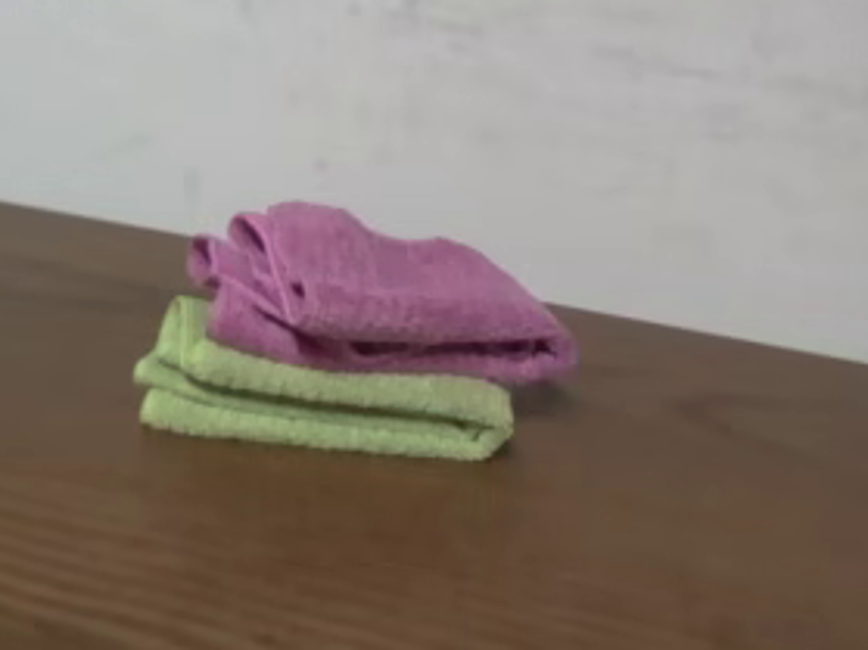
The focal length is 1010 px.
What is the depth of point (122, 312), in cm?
54.2
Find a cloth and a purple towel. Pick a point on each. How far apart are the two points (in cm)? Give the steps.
Cloth: at (241, 396), depth: about 43.8 cm
Purple towel: at (346, 300), depth: about 42.0 cm
Gap in the image plane: about 6.2 cm
Depth gap = 43.8 - 42.0 = 1.8 cm
Total distance = sqrt(gap in the image plane^2 + depth gap^2) = sqrt(6.2^2 + 1.8^2) = 6.5 cm
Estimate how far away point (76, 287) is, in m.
0.561
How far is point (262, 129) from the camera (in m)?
0.640
